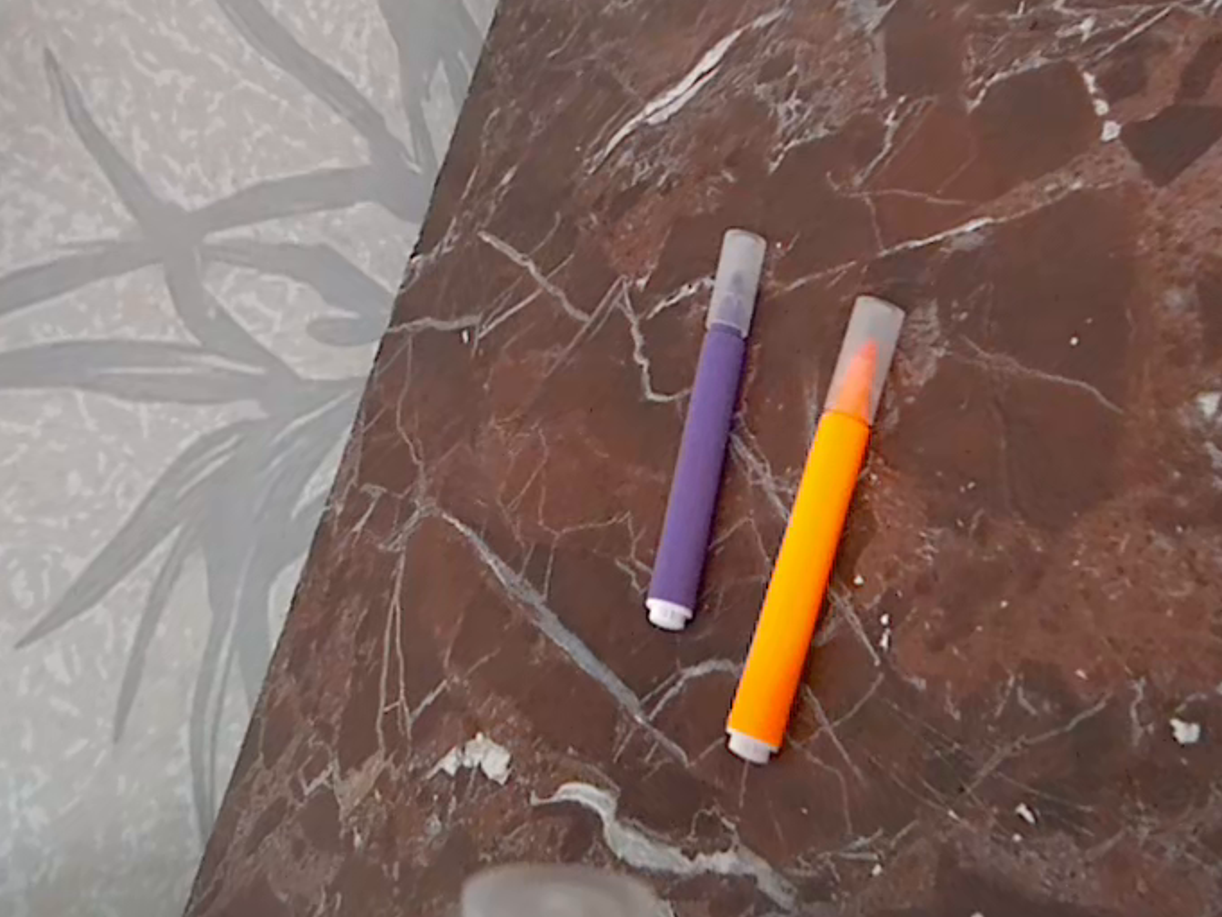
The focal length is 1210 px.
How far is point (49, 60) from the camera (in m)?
0.674
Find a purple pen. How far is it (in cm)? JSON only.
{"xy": [695, 485], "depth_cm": 41.3}
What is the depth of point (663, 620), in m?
0.402
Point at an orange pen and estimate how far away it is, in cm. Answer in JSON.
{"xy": [815, 530], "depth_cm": 36.1}
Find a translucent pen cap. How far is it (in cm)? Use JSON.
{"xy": [874, 327], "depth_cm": 37.7}
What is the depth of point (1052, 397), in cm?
32.7
